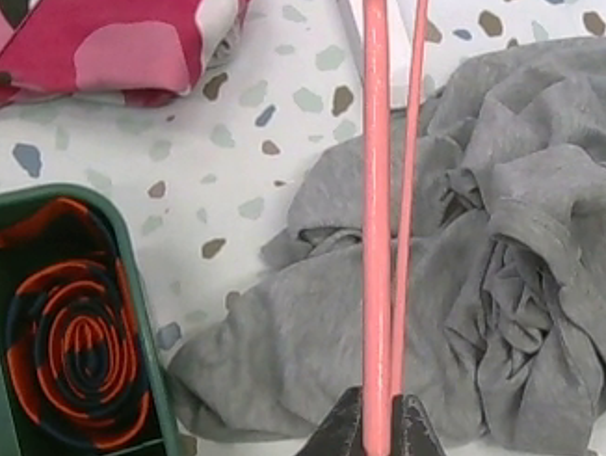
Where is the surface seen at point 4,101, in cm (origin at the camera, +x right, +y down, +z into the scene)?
(-15.6, -6.6, 42.1)

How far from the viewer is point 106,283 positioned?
35.3 cm

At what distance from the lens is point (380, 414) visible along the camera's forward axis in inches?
4.43

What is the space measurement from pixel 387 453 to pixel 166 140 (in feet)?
1.146

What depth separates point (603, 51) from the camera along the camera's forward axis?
16.84 inches

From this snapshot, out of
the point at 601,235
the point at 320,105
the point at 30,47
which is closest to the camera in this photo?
the point at 601,235

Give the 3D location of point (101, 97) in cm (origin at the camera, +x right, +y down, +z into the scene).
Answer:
(-10.8, -7.0, 42.6)

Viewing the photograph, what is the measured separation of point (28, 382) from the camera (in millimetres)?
339

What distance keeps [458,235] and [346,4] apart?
160mm

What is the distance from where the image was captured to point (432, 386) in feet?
1.188

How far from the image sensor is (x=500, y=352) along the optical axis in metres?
0.365

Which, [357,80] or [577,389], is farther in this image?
[357,80]

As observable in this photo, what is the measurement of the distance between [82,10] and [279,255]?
0.547 feet

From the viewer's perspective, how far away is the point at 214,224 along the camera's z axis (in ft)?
1.377

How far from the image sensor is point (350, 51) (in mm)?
452

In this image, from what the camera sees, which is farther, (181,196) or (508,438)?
(181,196)

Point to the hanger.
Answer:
(372, 207)

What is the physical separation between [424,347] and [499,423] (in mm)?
59
